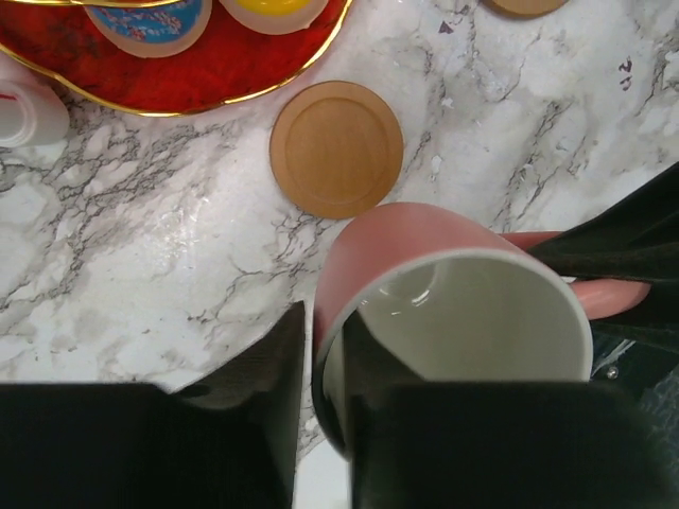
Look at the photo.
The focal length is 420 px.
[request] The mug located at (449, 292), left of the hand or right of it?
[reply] It's right for the mug located at (449, 292).
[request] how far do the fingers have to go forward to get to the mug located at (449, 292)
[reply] 0.028 m in the pointing direction.
